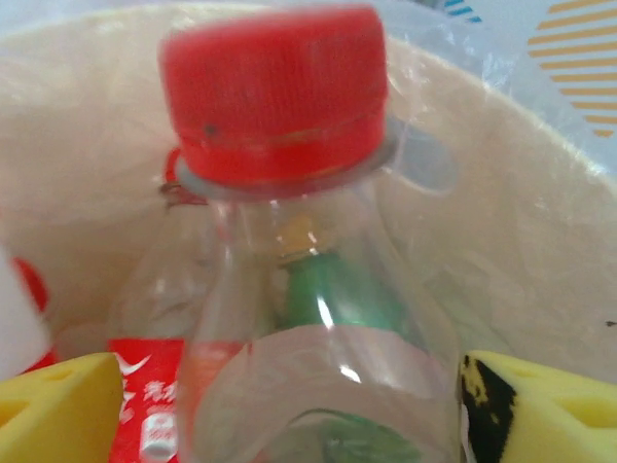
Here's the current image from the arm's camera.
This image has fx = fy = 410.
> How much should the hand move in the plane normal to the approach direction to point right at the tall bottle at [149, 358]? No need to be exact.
Left by 44 mm, down by 24 mm
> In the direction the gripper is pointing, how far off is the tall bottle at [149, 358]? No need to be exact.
28 mm
